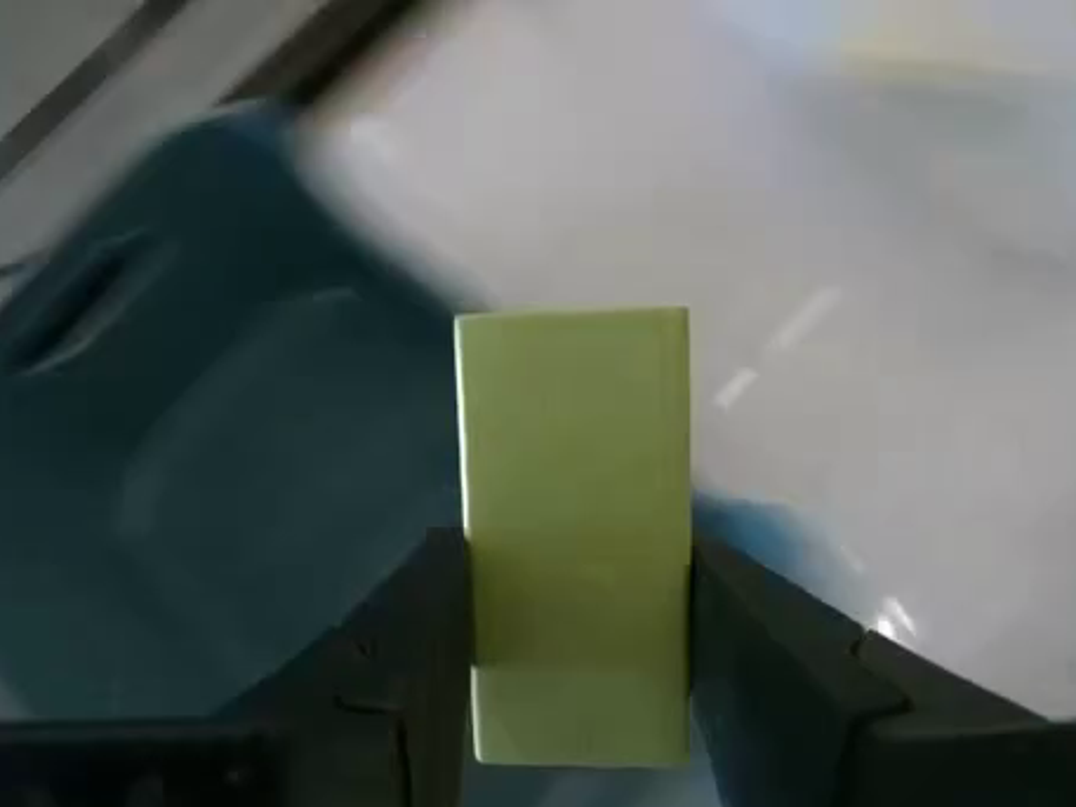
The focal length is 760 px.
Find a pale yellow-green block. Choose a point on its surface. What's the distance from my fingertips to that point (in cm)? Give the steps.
Where the fingertips would meet: at (579, 564), depth ≈ 11.0 cm
Pale yellow-green block: at (573, 530), depth ≈ 10.4 cm
Ahead = object depth - fingertip depth = 10.4 - 11.0 = -0.6 cm
Right of the fingertips ≈ -0.1 cm
Down from the fingertips ≈ -0.5 cm
Straight-line distance = √(ahead² + right² + down²) = √((-0.6)² + (-0.1)² + (-0.5)²) = 0.8 cm
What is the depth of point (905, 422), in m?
0.228
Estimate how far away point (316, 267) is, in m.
0.255
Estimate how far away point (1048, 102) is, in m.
0.241
